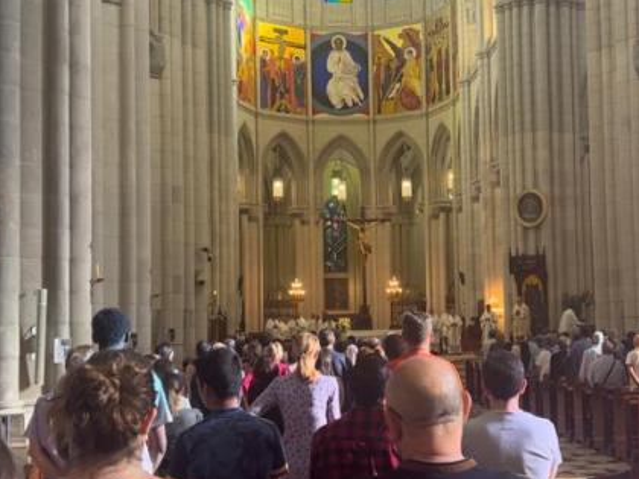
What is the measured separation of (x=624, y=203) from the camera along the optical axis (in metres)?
23.1

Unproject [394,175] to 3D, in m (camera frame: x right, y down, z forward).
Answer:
(3.44, -2.92, 52.34)

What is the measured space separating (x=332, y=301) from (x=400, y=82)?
10.3 meters

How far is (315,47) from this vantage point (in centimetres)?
5219

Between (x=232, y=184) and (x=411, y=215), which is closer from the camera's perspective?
(x=232, y=184)

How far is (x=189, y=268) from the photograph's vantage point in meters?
26.6

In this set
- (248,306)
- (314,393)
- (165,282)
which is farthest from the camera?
(248,306)

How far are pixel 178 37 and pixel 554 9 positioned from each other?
1110 centimetres

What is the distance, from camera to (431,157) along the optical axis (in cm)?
4999

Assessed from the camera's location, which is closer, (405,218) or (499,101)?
(499,101)

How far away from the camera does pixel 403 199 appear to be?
171 feet

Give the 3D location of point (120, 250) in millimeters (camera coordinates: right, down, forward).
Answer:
(-2982, 161, 17666)

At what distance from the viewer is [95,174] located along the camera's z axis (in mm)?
16307

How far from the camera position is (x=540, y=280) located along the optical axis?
29904mm

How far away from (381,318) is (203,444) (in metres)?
47.1

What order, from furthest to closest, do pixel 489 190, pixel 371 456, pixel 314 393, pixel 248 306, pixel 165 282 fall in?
pixel 248 306
pixel 489 190
pixel 165 282
pixel 314 393
pixel 371 456

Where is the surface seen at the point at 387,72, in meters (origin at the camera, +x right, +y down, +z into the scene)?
(3.07, -7.58, 51.91)

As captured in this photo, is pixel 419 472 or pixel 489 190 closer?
pixel 419 472

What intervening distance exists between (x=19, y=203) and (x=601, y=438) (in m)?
8.01

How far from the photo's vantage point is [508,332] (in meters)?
31.1

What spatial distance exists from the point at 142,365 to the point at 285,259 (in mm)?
48611

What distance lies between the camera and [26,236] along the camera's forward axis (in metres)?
12.0

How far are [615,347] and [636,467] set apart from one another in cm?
1384
